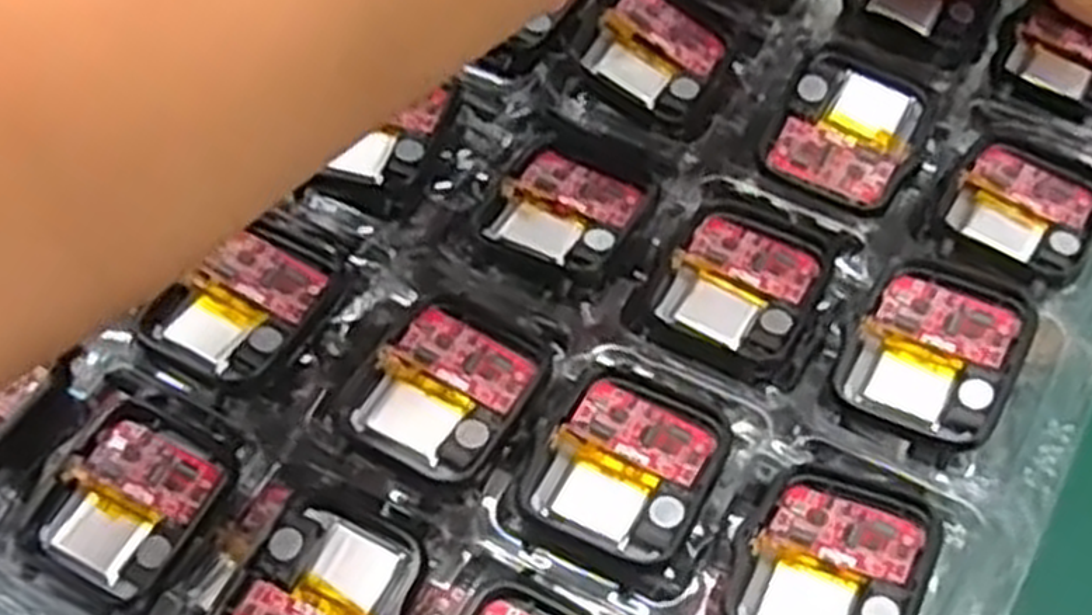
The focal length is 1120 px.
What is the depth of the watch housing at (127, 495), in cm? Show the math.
Endpoints: (203, 425), (84, 605)
Actual span ≈ 4.8 cm
Span in the image = √((203 - 84)² + (605 - 425)²) = 216 px
Distance = focal length · actual span / span in the image = 1120 · 4.8 / 216 = 24.9 cm
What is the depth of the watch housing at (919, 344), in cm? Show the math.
Endpoints: (856, 323), (1010, 389)
Actual span ≈ 3.8 cm
Span in the image = √((1010 - 856)² + (389 - 323)²) = 168 px
Distance = focal length · actual span / span in the image = 1120 · 3.8 / 168 = 25.3 cm
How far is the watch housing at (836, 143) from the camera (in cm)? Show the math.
Endpoints: (782, 107), (914, 163)
Actual span ≈ 3.7 cm
Span in the image = √((914 - 782)² + (163 - 107)²) = 143 px
Distance = focal length · actual span / span in the image = 1120 · 3.7 / 143 = 29.0 cm
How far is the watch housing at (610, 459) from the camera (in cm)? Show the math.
Endpoints: (547, 436), (704, 506)
Actual span ≈ 3.7 cm
Span in the image = √((704 - 547)² + (506 - 436)²) = 172 px
Distance = focal length · actual span / span in the image = 1120 · 3.7 / 172 = 24.1 cm
